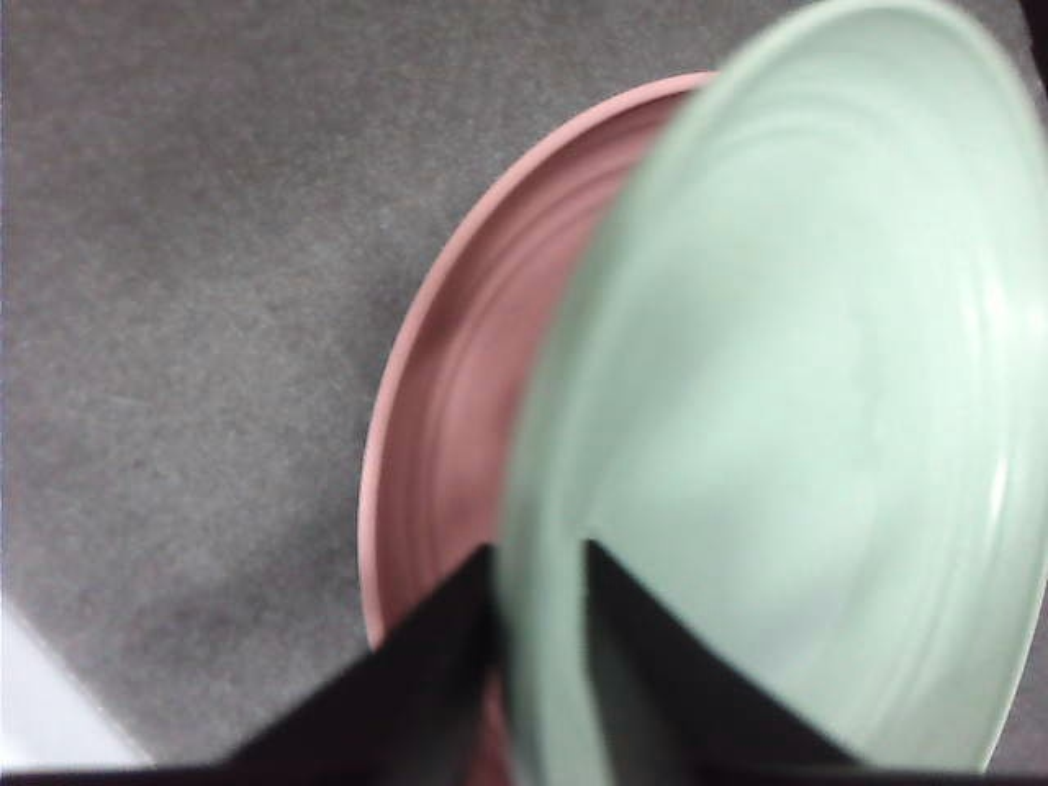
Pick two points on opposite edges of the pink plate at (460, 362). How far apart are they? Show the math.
Actual size ≈ 13.7 cm
Opposite edges: (363, 613), (601, 104)
Size in the image = √((601 − 363)² + (613 − 104)²) = 562 px
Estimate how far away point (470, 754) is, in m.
0.101
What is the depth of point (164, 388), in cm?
16.1
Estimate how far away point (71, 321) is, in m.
0.154
